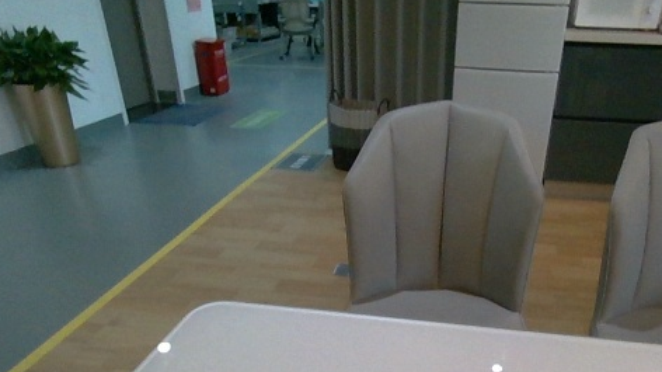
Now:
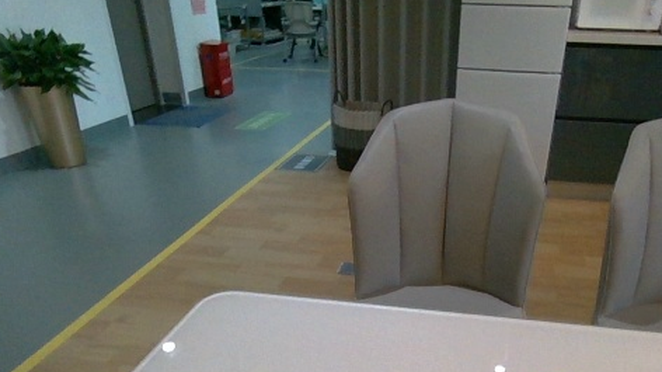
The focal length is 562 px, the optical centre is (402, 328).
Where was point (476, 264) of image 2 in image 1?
[473, 268]
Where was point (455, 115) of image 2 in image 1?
[451, 118]
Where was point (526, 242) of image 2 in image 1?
[524, 246]
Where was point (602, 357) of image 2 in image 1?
[602, 370]
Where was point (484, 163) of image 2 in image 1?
[481, 166]
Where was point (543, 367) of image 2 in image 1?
out of view
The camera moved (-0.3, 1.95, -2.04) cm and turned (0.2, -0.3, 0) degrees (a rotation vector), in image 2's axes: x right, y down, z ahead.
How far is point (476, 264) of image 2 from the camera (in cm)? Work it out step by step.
In image 1: (473, 268)
Lens distortion: small
With the camera's turn undone = (473, 268) rotated by (-0.2, 0.3, 0) degrees = (476, 270)
Disparity in y = 270 - 264 = 6 px, too small to triangulate
Depth ≈ 149.2 cm
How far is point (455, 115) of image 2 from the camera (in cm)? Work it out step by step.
In image 1: (451, 118)
Lens distortion: small
With the camera's turn undone = (451, 118) rotated by (-0.2, 0.3, 0) degrees = (454, 120)
Disparity in y = 120 - 115 = 5 px, too small to triangulate
Depth ≈ 134.7 cm
